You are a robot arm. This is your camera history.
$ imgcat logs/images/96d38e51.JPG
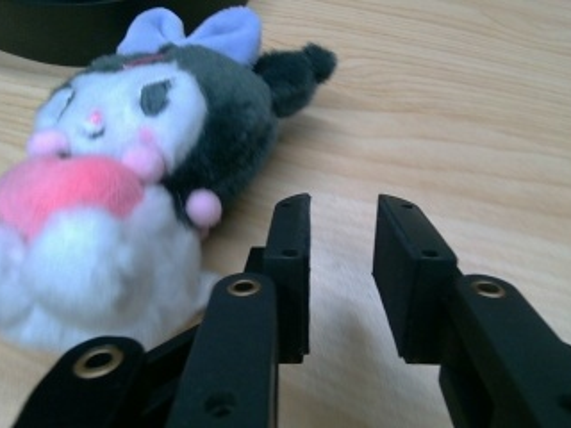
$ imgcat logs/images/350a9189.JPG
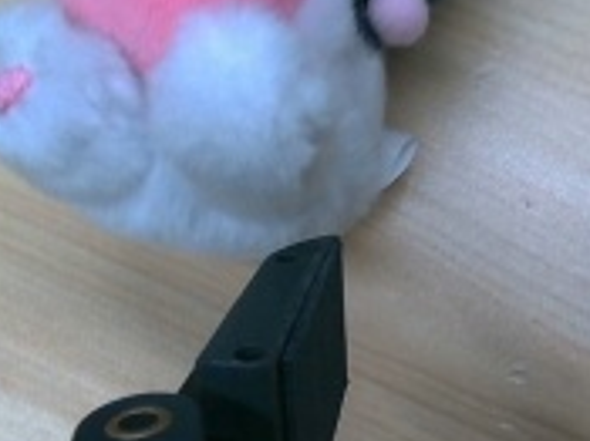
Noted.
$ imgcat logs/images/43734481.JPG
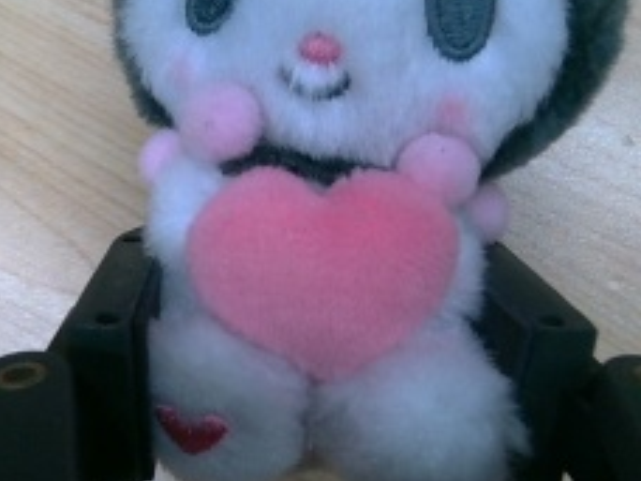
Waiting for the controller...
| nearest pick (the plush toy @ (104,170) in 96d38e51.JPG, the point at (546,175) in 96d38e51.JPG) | plush toy @ (104,170) in 96d38e51.JPG |
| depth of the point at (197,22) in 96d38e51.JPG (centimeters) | 19 |
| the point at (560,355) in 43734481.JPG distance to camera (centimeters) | 8 |
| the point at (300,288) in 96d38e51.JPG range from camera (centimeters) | 7 |
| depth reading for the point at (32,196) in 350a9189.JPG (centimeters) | 15 |
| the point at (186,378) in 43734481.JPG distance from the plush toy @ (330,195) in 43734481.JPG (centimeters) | 3 |
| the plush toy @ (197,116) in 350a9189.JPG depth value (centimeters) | 9 |
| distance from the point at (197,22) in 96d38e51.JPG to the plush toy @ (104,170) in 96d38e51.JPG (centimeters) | 13 |
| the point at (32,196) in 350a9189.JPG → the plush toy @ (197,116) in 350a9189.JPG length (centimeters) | 7 |
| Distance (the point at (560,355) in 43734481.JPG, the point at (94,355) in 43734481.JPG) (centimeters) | 6 |
